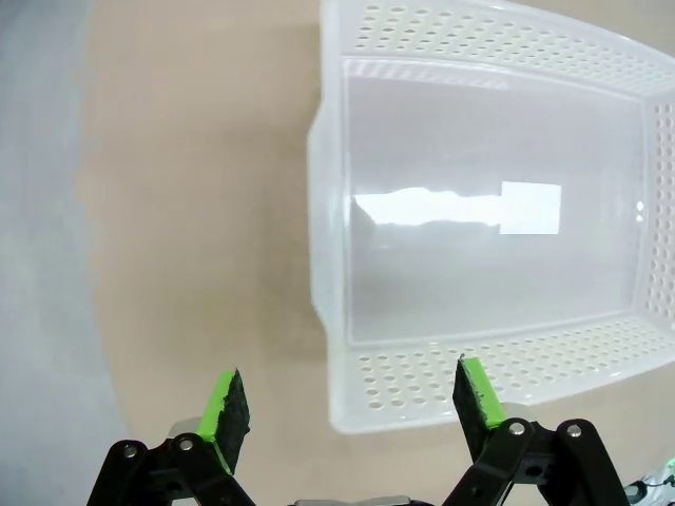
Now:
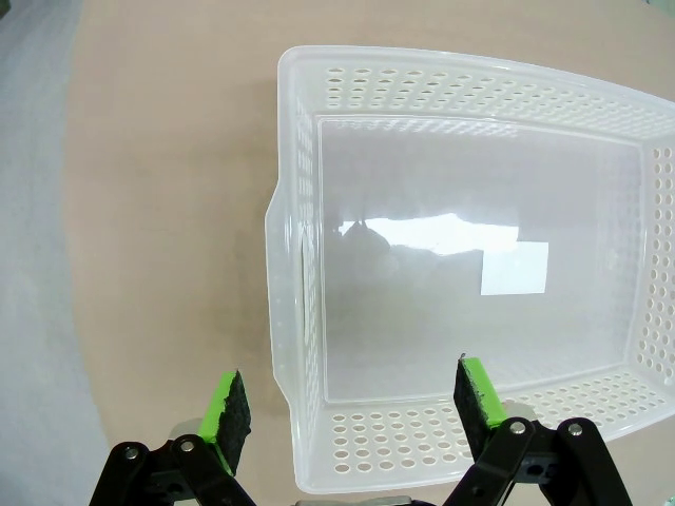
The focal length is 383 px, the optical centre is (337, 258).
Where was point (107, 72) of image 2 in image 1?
[125, 19]
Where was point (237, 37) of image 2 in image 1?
out of view
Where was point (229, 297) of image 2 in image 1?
[253, 237]
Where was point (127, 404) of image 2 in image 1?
[142, 358]
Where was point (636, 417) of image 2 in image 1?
[648, 358]
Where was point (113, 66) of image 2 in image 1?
[132, 14]
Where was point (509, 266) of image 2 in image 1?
[525, 207]
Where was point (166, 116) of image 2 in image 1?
[188, 59]
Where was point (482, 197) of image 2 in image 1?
[499, 140]
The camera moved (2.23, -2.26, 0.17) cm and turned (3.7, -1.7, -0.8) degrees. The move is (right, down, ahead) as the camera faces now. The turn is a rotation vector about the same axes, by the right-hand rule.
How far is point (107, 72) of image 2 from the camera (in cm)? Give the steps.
Match in image 1: (125, 19)
Lens distortion: too large to triangulate
Depth by eye: about 20.3 cm
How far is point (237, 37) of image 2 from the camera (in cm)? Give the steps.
Match in image 1: out of view, so can't triangulate
Depth by eye: about 20.4 cm
